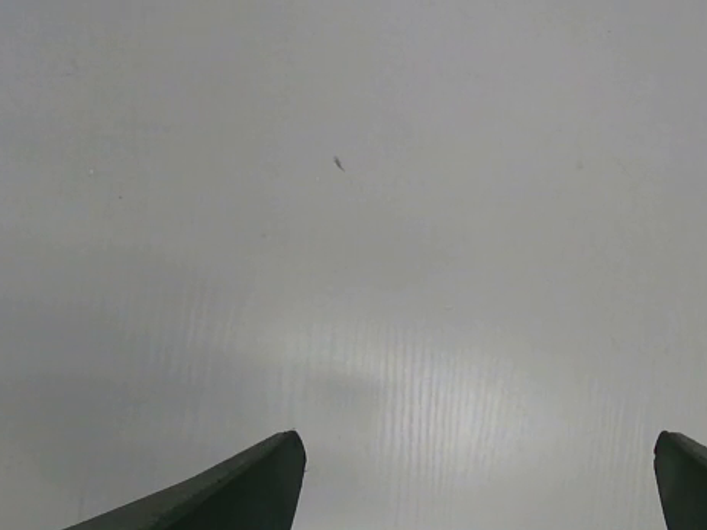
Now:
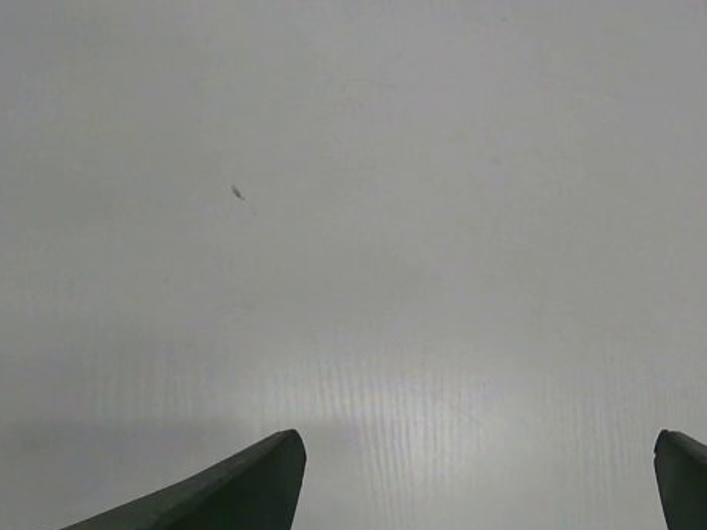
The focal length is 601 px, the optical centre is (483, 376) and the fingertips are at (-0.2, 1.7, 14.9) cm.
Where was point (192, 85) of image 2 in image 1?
[312, 57]
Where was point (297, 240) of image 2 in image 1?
[384, 216]
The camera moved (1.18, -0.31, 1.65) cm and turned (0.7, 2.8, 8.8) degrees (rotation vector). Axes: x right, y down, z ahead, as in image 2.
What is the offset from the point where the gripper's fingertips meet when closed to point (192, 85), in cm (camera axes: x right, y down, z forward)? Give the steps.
In image 1: (312, 57)
Lens distortion: small
Without the rotation = (312, 57) rotated by (-0.7, -2.8, -8.8) degrees = (234, 93)
Parallax in x = 234 - 192 = 42 px
Pixels from centre = 234 - 483 = -249 px
Depth = (focal length · move right - pixels from centre · move ahead) / parallax = (601 · 1.18 - (-249) · 1.65) / 42 = (709.18 - (-410.85)) / 42 = 1120.03 / 42 = 26.7 cm
Right of the camera ≈ -13.1 cm
Down from the camera ≈ -13.1 cm
Offset = (right, down, depth) - fingertips = (-13.1, -13.1, 26.7) - (-0.2, 1.7, 14.9) = (-12.9, -14.8, 11.8) cm
Would closing now pinch that exact spot? no
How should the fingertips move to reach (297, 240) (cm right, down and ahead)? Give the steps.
In image 1: (384, 216)
Lens distortion: small
Without the rotation = (384, 216) rotated by (-0.7, -2.8, -8.8) degrees = (331, 242)
Parallax in x = 331 - 297 = 34 px
Pixels from centre = 331 - 483 = -152 px
Depth = (focal length · move right - pixels from centre · move ahead) / parallax = (601 · 1.18 - (-152) · 1.65) / 34 = (709.18 - (-250.8)) / 34 = 959.98 / 34 = 28.2 cm
Right of the camera = (x - centre x) · depth / focal length = (297 - 483) · 28.2 / 601 = -8.7 cm
Down from the camera = (y - centre y) · depth / focal length = (240 - 376) · 28.2 / 601 = -6.4 cm
Offset = (right, down, depth) - fingertips = (-8.7, -6.4, 28.2) - (-0.2, 1.7, 14.9) = (-8.5, -8.1, 13.3) cm
Would closing now pinch that exact spot? no
